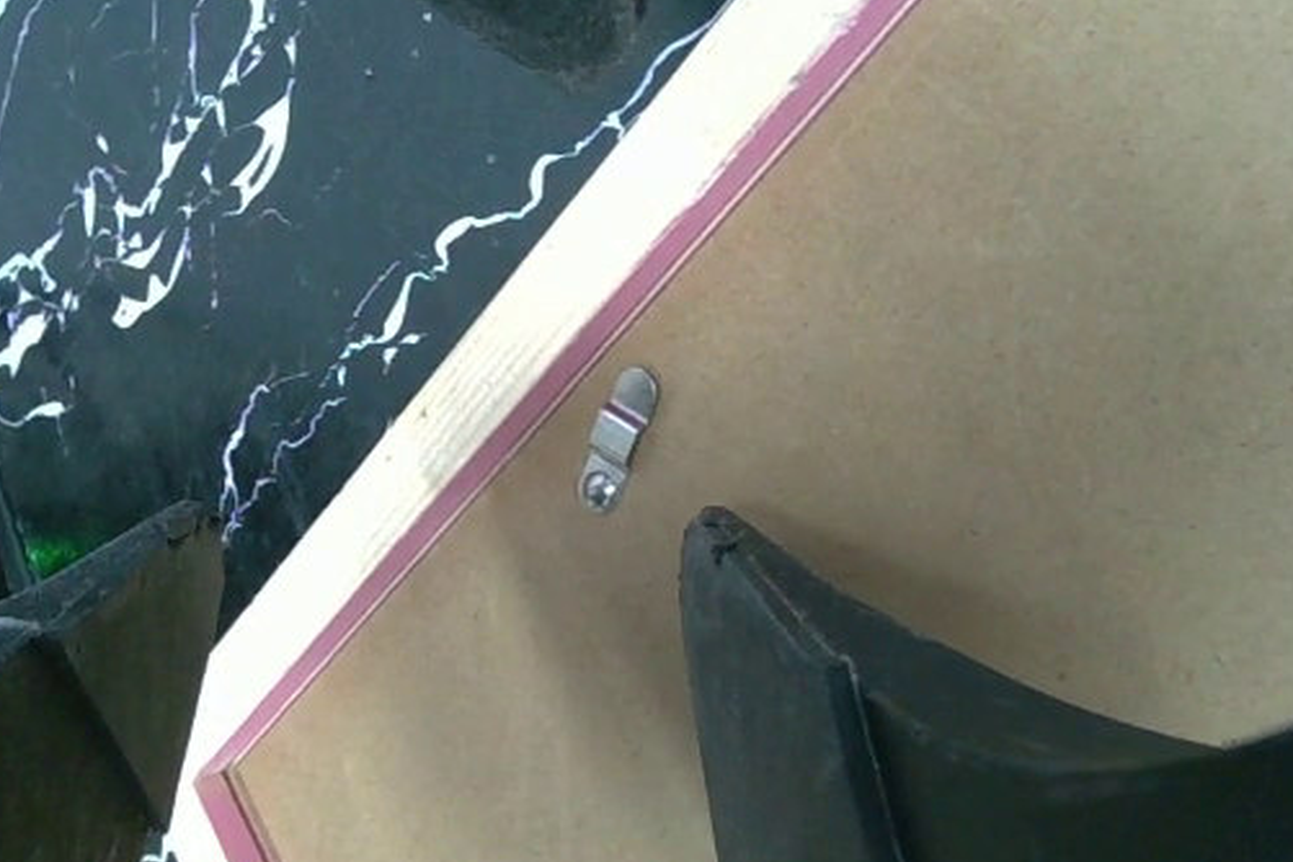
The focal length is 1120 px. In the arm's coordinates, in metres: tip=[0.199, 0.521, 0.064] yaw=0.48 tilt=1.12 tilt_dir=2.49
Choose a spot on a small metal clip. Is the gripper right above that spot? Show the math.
Small metal clip: pixel (615, 434)
Going straight down, the gripper lands at: (583, 522)
Gap right in the image ≈ 0.008 m
Gap up in the image ≈ 0.013 m
Image right, in the arm's axes = (cos(yaw), sin(yaw)) = (cos(0.48), sin(0.48)) = (0.887, 0.462)
Image up, in the arm's axes = (-sin(yaw), cos(yaw)) = (-0.462, 0.887)
Move = gap right · image right + gap up · image up = 0.008 · (0.887, 0.462) + 0.013 · (-0.462, 0.887) = (0.001, 0.015) m
Target = tip + move = (0.199, 0.521) + (0.001, 0.015) = (0.200, 0.536) m
Distance to move = √(0.001² + 0.015²) = 0.015 m
Lined up (within 0.02 m)? 0.015 < 0.02, so yes
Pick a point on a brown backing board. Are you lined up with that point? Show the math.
Brown backing board: pixel (1116, 347)
Going straight down, the gripper lands at: (583, 522)
Gap right in the image ≈ 0.075 m
Gap up in the image ≈ 0.021 m
Image right, in the arm's axes = (cos(yaw), sin(yaw)) = (cos(0.48), sin(0.48)) = (0.887, 0.462)
Image up, in the arm's axes = (-sin(yaw), cos(yaw)) = (-0.462, 0.887)
Move = gap right · image right + gap up · image up = 0.075 · (0.887, 0.462) + 0.021 · (-0.462, 0.887) = (0.057, 0.053) m
Target = tip + move = (0.199, 0.521) + (0.057, 0.053) = (0.256, 0.574) m
Distance to move = √(0.057² + 0.053²) = 0.078 m
Lined up (within 0.02 m)? 0.078 ≥ 0.02, so no
